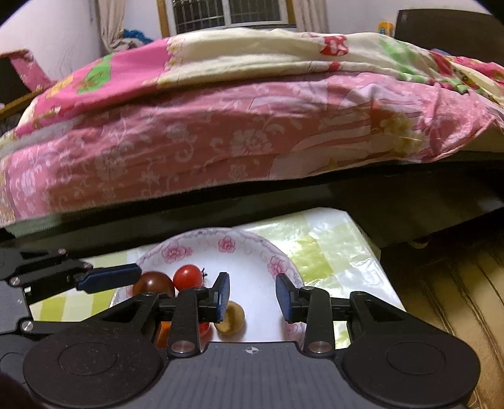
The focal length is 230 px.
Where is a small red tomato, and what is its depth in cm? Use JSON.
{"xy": [188, 277], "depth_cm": 20.9}
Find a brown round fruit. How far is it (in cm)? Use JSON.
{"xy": [231, 318], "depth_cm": 17.6}
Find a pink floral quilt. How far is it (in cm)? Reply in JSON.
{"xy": [220, 126], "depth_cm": 22.7}
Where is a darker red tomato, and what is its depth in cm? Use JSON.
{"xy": [153, 285], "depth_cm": 19.2}
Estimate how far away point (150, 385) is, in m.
0.04
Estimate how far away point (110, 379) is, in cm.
3.7
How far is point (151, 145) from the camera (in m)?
0.23
